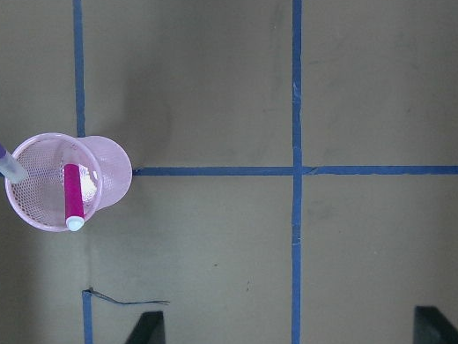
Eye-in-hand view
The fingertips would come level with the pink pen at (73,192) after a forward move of 229 millimetres.
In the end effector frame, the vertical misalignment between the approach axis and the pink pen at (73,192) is 11 millimetres up.
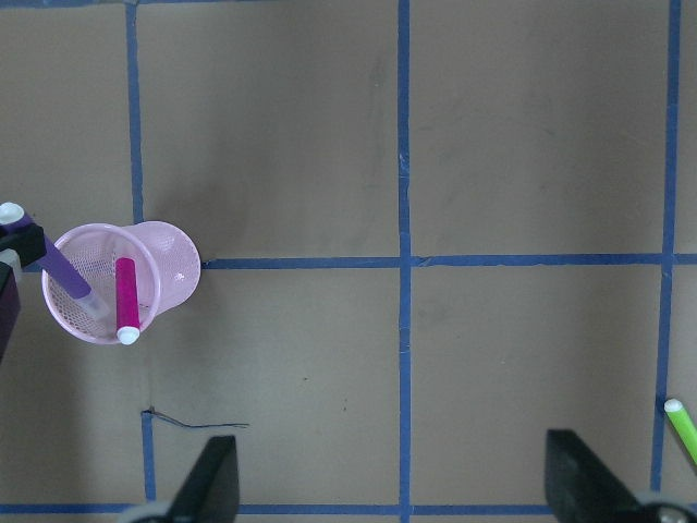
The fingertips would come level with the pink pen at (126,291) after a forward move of 229 millimetres.
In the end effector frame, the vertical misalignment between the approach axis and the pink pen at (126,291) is 10 millimetres up.
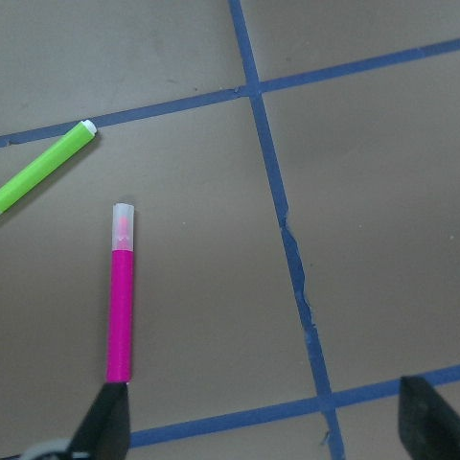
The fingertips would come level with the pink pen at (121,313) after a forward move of 155 millimetres.
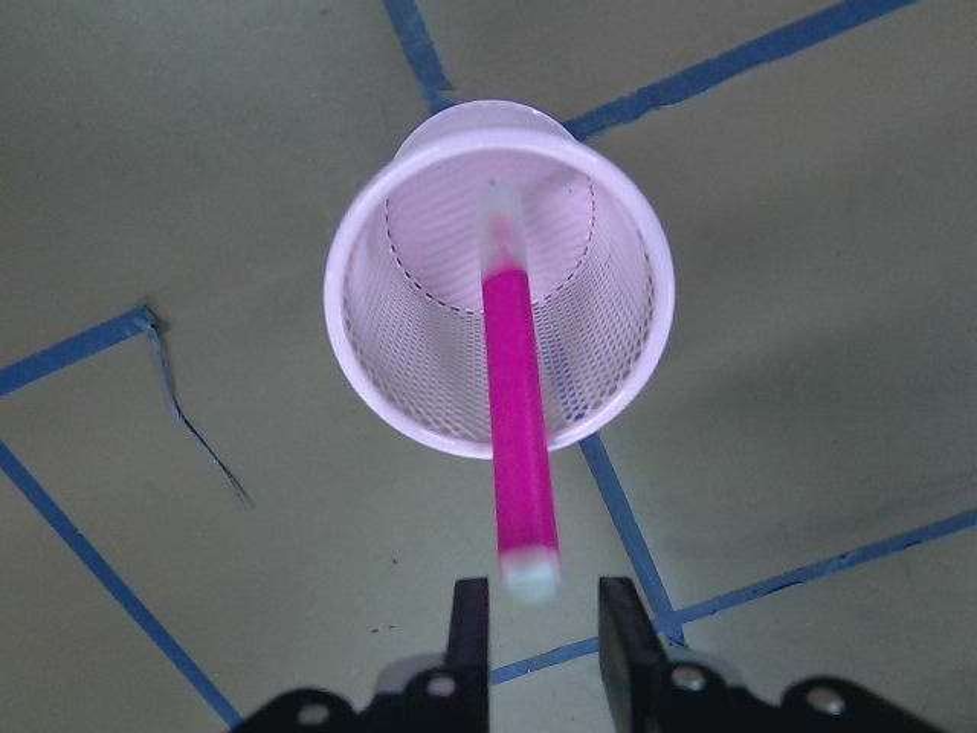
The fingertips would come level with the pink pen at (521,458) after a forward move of 20 millimetres.
